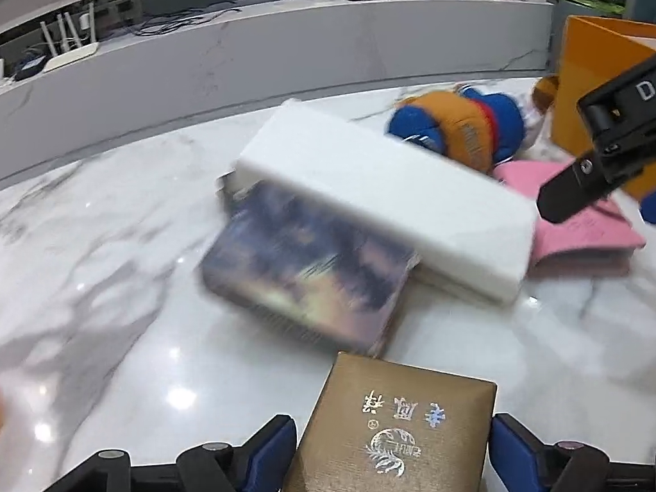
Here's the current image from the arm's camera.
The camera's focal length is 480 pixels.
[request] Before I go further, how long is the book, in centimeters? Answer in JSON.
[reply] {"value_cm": 8.5}
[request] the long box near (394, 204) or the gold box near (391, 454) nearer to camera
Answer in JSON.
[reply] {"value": "gold box"}
